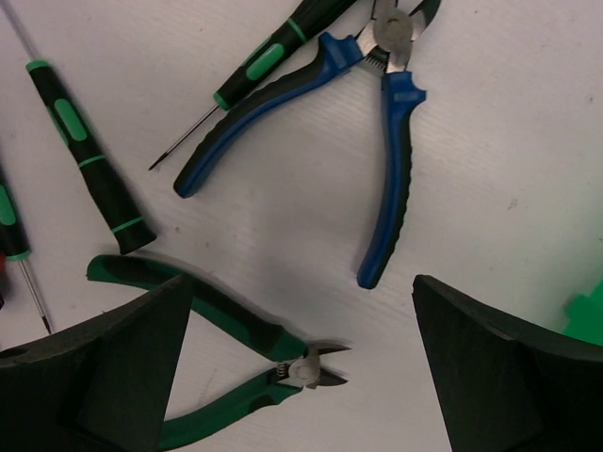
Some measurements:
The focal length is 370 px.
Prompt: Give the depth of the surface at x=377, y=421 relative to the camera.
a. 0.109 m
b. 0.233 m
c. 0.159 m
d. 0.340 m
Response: b

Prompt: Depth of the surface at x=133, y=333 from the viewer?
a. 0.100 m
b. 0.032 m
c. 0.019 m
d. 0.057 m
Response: a

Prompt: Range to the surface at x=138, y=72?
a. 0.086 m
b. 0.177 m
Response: b

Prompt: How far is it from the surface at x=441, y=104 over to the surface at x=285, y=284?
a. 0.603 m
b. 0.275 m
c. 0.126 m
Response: c

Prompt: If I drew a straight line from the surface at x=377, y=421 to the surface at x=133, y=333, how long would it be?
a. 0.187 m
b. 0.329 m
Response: a

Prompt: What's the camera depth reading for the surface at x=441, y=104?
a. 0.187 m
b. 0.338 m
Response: a

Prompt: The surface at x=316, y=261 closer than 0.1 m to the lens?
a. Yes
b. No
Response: b

